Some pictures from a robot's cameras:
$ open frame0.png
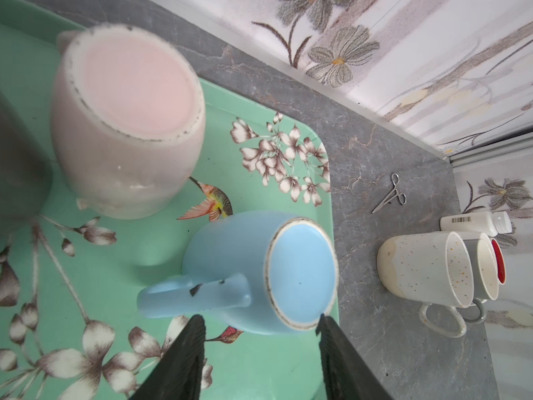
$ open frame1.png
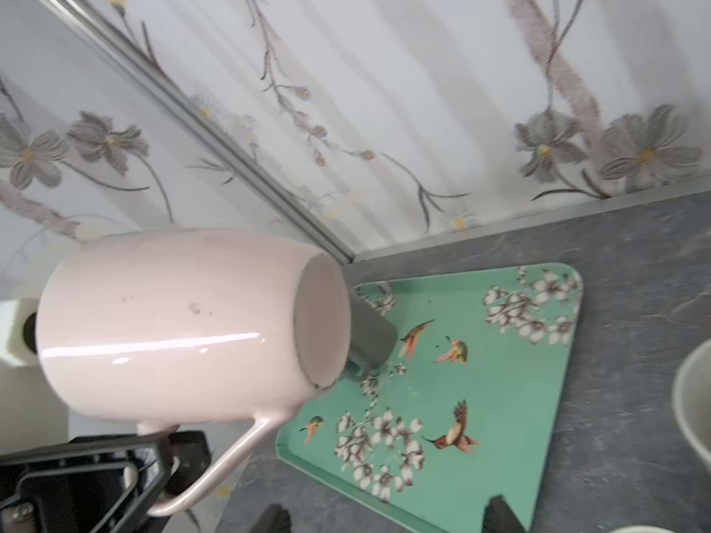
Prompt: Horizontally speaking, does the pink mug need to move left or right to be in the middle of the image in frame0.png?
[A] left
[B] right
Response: B

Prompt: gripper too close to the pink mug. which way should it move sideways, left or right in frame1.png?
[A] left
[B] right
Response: B

